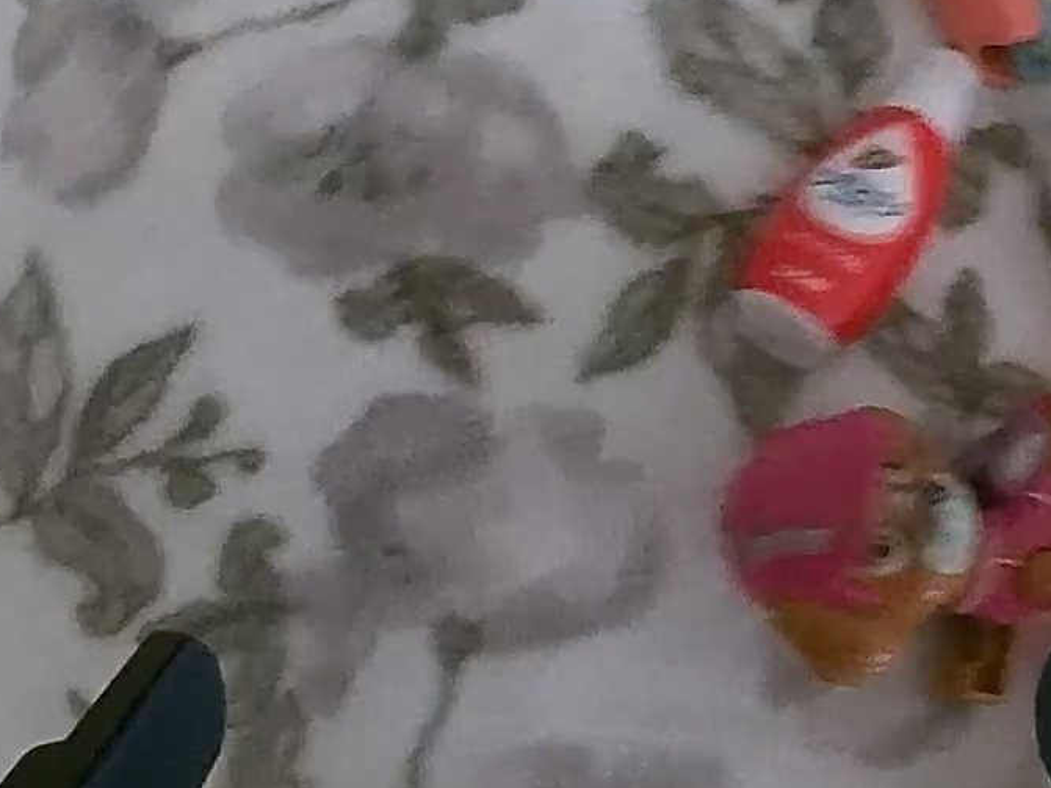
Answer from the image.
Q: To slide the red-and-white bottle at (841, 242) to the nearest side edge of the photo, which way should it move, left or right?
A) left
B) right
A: B)
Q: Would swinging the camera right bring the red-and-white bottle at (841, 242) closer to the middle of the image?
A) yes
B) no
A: A)
